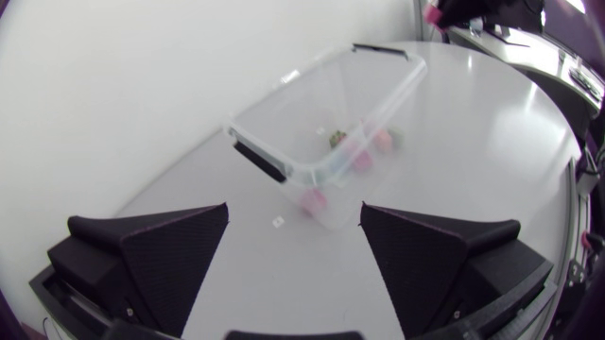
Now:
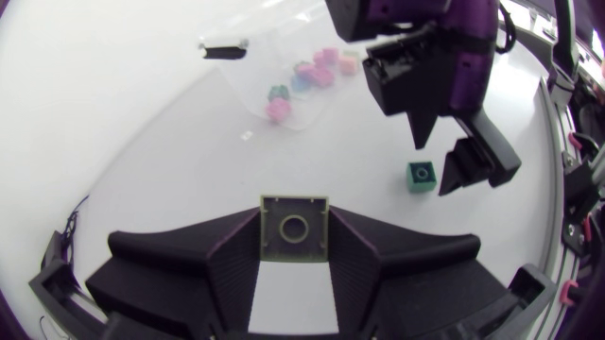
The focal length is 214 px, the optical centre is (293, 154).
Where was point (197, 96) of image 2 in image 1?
[224, 149]
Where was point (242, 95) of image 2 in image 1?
hidden
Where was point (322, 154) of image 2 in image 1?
[355, 261]
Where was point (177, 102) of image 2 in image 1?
[202, 149]
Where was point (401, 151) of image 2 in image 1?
hidden
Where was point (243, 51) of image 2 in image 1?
[284, 178]
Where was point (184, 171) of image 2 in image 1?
hidden
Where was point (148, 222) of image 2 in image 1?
hidden
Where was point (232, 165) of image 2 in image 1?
[262, 254]
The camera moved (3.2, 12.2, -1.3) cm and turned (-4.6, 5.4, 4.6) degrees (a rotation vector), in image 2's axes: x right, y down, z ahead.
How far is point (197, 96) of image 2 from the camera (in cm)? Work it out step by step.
In image 1: (224, 149)
Lens distortion: too large to triangulate
Depth ≈ 54.1 cm
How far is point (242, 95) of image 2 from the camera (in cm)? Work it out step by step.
In image 1: hidden, so can't triangulate
Depth ≈ 36.0 cm
